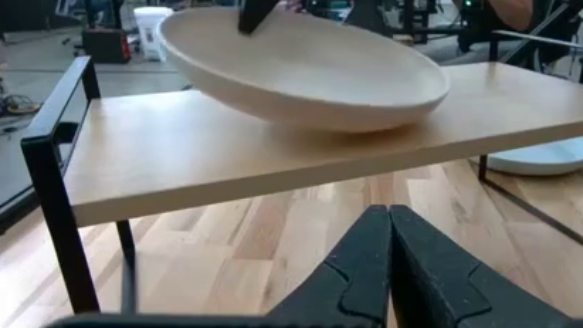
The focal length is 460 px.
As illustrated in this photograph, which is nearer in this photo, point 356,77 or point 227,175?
point 227,175

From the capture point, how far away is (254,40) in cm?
38.0

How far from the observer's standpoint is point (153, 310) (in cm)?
37.5

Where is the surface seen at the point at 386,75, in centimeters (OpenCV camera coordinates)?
(7.4, -6.8, 34.6)

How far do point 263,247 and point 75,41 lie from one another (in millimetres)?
5755

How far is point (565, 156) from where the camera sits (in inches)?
21.60

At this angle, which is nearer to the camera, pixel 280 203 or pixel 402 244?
pixel 402 244

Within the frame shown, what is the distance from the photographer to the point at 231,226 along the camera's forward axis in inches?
19.20

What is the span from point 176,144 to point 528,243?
1.103 ft

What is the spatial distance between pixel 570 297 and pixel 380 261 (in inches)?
14.10

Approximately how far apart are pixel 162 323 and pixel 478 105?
348 mm

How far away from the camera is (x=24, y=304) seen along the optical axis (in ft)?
1.288

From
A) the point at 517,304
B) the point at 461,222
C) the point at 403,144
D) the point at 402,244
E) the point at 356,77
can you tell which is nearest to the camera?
the point at 517,304

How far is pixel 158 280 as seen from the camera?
40.9cm

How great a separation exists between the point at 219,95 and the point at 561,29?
0.627m

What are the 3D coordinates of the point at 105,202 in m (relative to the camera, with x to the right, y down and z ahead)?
(-0.084, 0.017, 0.223)

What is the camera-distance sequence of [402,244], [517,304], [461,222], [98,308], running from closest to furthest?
[517,304]
[402,244]
[98,308]
[461,222]

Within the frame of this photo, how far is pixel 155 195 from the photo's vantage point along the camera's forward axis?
0.229 metres

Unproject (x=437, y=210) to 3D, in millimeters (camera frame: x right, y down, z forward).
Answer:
(160, 51, 488)

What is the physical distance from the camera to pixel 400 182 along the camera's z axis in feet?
1.828

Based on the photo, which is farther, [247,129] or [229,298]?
[229,298]

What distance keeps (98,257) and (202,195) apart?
259 millimetres

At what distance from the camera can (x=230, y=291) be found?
0.390m
